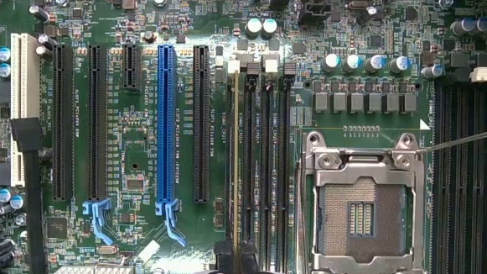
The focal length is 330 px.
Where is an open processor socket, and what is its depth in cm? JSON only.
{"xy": [361, 214], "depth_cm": 19.6}
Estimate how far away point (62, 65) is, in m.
0.192
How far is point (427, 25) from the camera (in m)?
0.197
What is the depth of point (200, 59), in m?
0.191
